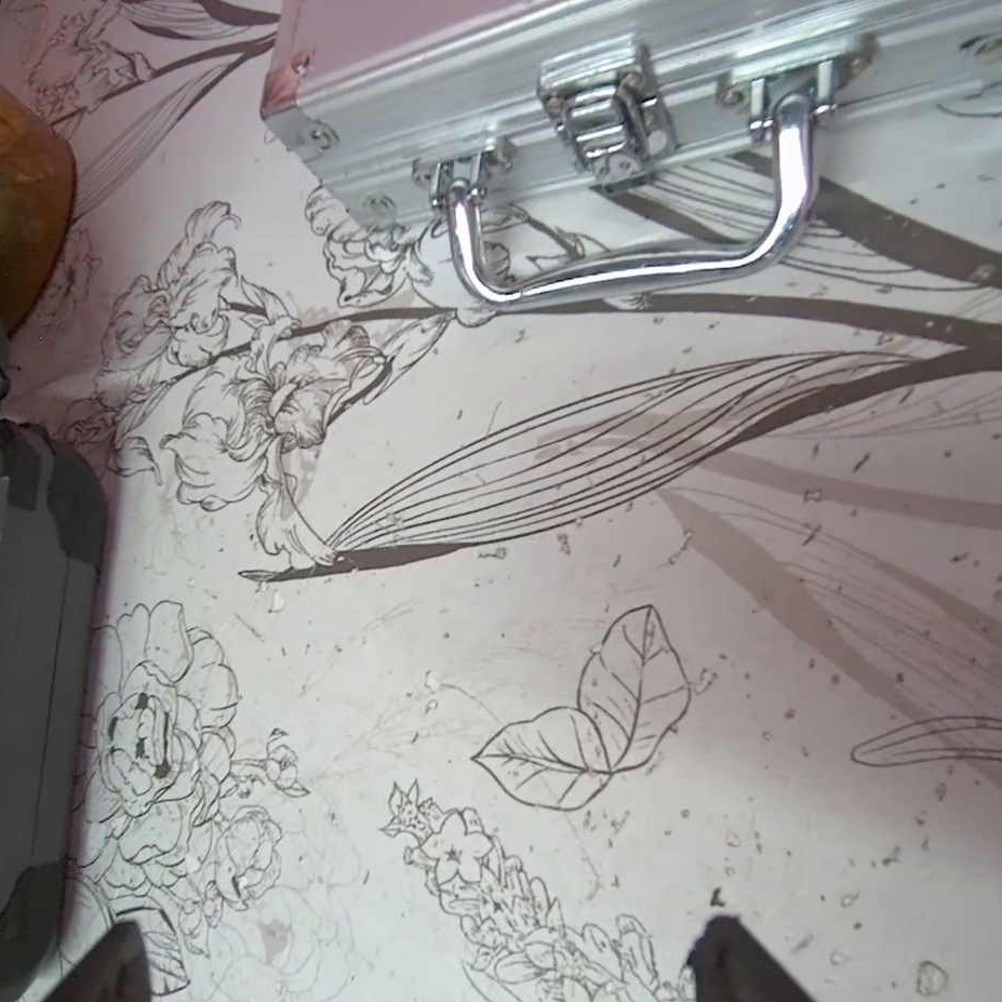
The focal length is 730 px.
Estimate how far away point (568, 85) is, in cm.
19.9
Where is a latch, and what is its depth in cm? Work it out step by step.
Pixel: (599, 91)
Opposite edges: (585, 51), (630, 184)
Span in the image = √((630 - 585)² + (184 - 51)²) = 140 px
True span ≈ 3.8 cm
Depth = focal length × true span / span in the image = 730 × 3.8 / 140 = 19.8 cm
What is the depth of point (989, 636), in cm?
16.0
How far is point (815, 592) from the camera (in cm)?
17.9
